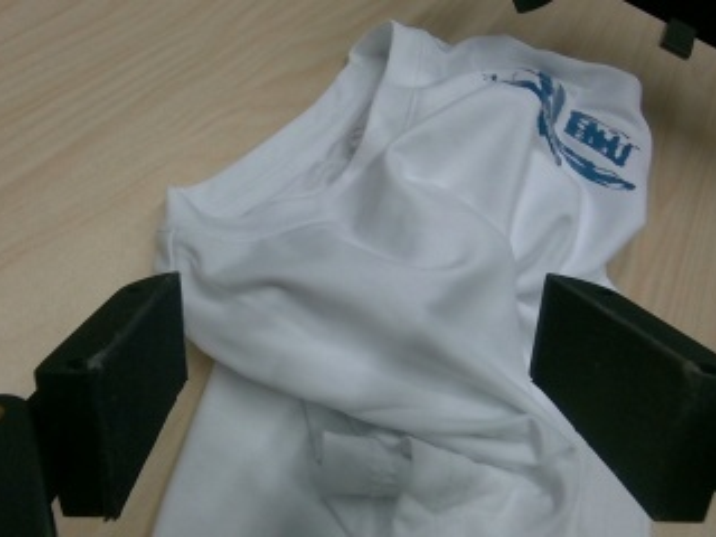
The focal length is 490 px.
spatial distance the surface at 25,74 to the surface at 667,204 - 30.6 centimetres
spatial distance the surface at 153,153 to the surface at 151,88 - 3.9 centimetres
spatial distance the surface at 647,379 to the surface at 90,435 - 8.0 centimetres
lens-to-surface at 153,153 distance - 18.7 centimetres
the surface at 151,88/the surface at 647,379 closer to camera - the surface at 647,379
